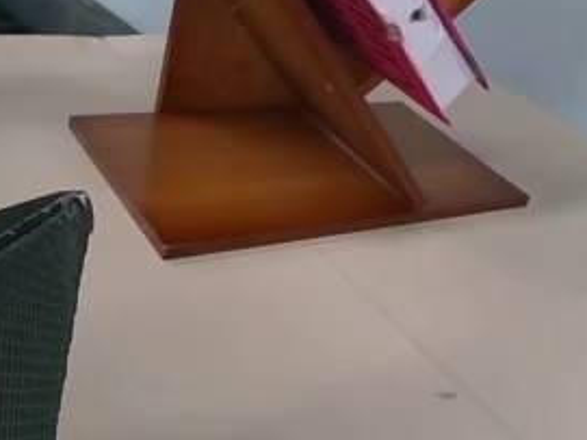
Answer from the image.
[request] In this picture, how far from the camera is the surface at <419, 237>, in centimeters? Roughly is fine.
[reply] 53
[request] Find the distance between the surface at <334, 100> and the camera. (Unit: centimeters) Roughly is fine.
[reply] 55
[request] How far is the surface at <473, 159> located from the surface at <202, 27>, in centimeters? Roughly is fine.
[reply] 22
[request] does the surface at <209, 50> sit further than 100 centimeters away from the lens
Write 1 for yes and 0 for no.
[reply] 0
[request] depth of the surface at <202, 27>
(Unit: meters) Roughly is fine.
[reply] 0.58
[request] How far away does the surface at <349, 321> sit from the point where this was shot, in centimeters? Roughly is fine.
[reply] 44
